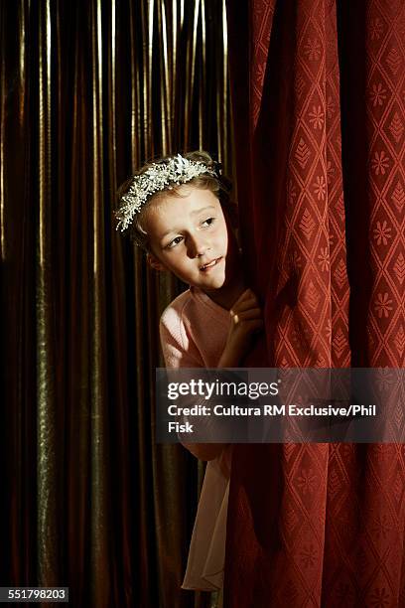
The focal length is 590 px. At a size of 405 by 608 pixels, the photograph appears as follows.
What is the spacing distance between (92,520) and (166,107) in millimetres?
1282

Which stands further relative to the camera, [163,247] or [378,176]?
[163,247]

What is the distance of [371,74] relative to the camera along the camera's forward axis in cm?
69

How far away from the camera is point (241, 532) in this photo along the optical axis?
0.74 m

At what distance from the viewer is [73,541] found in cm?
180

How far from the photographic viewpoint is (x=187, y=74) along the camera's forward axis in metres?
1.81

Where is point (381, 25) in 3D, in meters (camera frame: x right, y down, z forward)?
(0.21, -0.33, 0.69)

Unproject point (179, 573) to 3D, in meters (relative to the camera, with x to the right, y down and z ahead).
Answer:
(-0.07, 0.83, 1.81)

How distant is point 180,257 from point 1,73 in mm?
1302

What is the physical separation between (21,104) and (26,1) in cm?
32

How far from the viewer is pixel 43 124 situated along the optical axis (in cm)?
182

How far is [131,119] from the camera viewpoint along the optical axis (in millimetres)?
1817

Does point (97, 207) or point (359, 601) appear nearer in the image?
point (359, 601)

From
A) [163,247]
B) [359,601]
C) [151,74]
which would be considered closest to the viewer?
[359,601]

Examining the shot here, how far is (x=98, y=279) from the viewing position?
1825 millimetres

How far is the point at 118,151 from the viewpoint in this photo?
183 cm

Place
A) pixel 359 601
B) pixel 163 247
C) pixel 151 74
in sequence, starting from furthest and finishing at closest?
pixel 151 74 > pixel 163 247 > pixel 359 601

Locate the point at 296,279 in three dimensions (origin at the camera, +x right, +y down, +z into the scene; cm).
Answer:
(11, -3, 69)

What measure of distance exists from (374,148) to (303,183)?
10cm

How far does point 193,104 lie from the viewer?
1.83 m

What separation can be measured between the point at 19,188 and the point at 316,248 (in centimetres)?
138

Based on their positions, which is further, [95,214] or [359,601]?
[95,214]

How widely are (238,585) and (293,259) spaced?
0.41 metres
